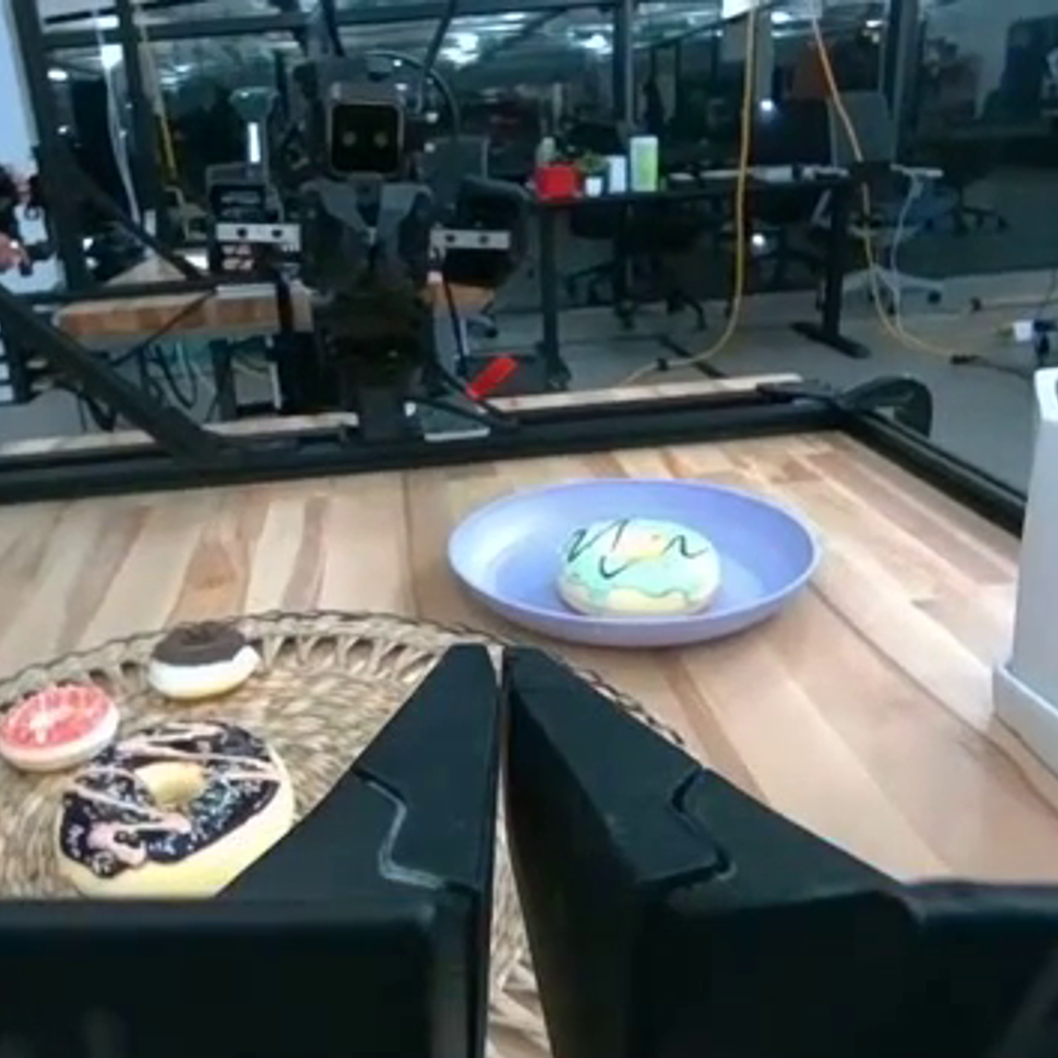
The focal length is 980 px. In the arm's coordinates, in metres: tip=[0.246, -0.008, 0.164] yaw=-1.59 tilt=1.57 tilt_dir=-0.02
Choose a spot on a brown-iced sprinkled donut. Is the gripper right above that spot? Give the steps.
Brown-iced sprinkled donut: pixel (174, 808)
Spot straight below the gripper: below the picture
Offset right in the picture ≈ -0.108 m
Offset up in the picture ≈ 0.180 m
Picture right, in the arm's axes = (cos(yaw), sin(yaw)) = (cos(-1.59), sin(-1.59)) = (-0.019, -1.000)
Picture up, in the arm's axes = (-sin(yaw), cos(yaw)) = (1.000, -0.019)
Move = offset right · picture right + offset up · picture up = -0.108 · (-0.019, -1.000) + 0.180 · (1.000, -0.019) = (0.182, 0.105) m
New position = tip + move = (0.246, -0.008) + (0.182, 0.105) = (0.428, 0.097) m
Distance to move = √(0.182² + 0.105²) = 0.210 m
Lined up (within 0.02 m)? 0.210 ≥ 0.02, so no
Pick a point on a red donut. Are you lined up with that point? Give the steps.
Red donut: pixel (55, 730)
Spot straight below the gripper: below the picture
Offset right in the picture ≈ -0.179 m
Offset up in the picture ≈ 0.254 m
Picture right, in the arm's axes = (cos(yaw), sin(yaw)) = (cos(-1.59), sin(-1.59)) = (-0.019, -1.000)
Picture up, in the arm's axes = (-sin(yaw), cos(yaw)) = (1.000, -0.019)
Move = offset right · picture right + offset up · picture up = -0.179 · (-0.019, -1.000) + 0.254 · (1.000, -0.019) = (0.257, 0.174) m
New position = tip + move = (0.246, -0.008) + (0.257, 0.174) = (0.503, 0.166) m
Distance to move = √(0.257² + 0.174²) = 0.310 m
Lined up (within 0.02 m)? 0.310 ≥ 0.02, so no
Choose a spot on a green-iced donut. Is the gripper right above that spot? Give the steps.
Green-iced donut: pixel (641, 563)
Spot straight below the gripper: below the picture
Offset right in the picture ≈ 0.086 m
Offset up in the picture ≈ 0.358 m
Picture right, in the arm's axes = (cos(yaw), sin(yaw)) = (cos(-1.59), sin(-1.59)) = (-0.019, -1.000)
Picture up, in the arm's axes = (-sin(yaw), cos(yaw)) = (1.000, -0.019)
Move = offset right · picture right + offset up · picture up = 0.086 · (-0.019, -1.000) + 0.358 · (1.000, -0.019) = (0.356, -0.093) m
New position = tip + move = (0.246, -0.008) + (0.356, -0.093) = (0.602, -0.101) m
Distance to move = √(0.356² + (-0.093)²) = 0.368 m
Lined up (within 0.02 m)? 0.368 ≥ 0.02, so no
